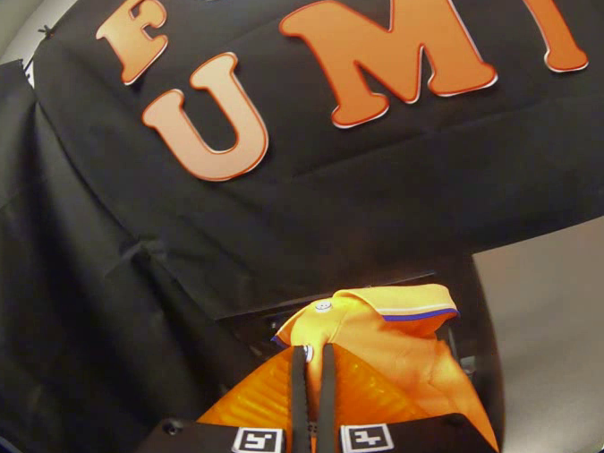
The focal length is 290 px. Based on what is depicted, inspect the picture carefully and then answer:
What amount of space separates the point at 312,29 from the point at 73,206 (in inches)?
32.96

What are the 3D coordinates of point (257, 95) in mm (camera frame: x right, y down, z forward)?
(-98, -320, 551)

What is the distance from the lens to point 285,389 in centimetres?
9.7

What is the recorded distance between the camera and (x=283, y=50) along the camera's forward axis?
0.478 metres

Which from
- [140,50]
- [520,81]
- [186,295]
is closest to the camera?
[520,81]

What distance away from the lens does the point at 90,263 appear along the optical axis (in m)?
0.650

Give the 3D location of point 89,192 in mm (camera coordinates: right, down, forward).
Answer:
(-671, -122, 715)

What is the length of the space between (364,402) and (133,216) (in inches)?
34.66

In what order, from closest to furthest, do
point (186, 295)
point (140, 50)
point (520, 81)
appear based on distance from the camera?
point (520, 81) < point (140, 50) < point (186, 295)

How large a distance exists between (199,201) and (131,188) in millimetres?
242

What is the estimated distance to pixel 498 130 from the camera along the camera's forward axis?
486mm

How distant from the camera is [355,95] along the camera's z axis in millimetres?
514

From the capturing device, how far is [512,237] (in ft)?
2.072

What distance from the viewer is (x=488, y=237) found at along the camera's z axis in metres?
0.650

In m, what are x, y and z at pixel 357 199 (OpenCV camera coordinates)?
(0.130, -0.074, 0.668)

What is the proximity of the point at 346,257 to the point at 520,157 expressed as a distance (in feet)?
1.808

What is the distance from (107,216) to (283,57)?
0.712 metres

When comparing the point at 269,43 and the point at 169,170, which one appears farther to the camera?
the point at 169,170

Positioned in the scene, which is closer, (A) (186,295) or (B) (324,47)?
(B) (324,47)

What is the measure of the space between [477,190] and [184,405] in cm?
109.0

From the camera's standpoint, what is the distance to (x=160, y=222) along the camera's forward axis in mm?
805

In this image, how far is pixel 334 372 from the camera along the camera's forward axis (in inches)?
4.10

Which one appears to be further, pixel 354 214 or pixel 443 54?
pixel 354 214
